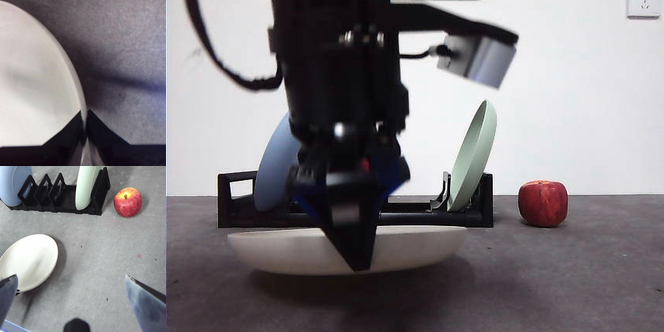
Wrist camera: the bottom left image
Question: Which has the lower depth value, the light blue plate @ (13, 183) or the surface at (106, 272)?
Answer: The surface at (106, 272)

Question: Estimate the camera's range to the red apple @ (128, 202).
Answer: 40 centimetres

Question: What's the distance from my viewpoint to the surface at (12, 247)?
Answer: 50 centimetres

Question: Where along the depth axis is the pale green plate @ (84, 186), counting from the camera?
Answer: 37 centimetres

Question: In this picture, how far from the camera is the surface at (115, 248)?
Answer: 42 centimetres

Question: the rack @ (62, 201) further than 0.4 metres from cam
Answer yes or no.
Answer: Yes

